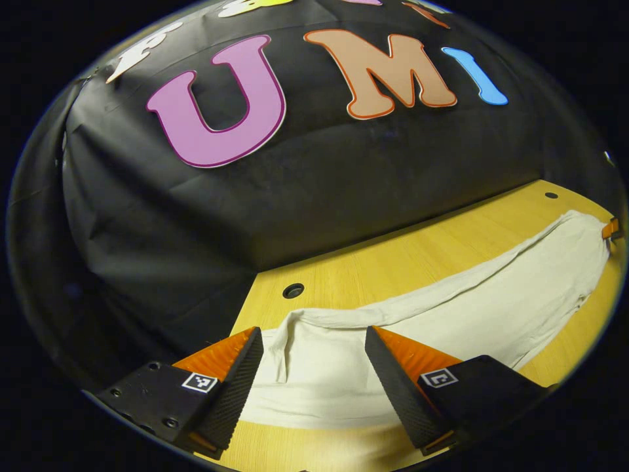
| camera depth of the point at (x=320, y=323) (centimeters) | 30.9 |
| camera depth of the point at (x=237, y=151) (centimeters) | 36.6 |
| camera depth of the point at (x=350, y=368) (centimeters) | 20.5 |
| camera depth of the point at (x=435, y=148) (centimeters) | 38.8 |
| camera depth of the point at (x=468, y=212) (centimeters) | 46.9 |
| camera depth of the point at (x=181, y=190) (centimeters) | 38.6 |
